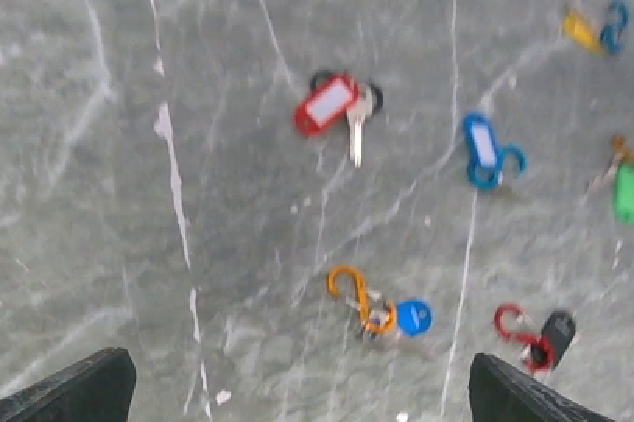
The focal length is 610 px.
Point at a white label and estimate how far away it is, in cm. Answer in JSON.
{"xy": [334, 98], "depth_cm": 39.0}
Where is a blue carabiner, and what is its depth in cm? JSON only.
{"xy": [617, 13], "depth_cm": 51.1}
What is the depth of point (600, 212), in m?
0.464
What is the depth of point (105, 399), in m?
0.134
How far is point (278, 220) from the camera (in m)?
0.374
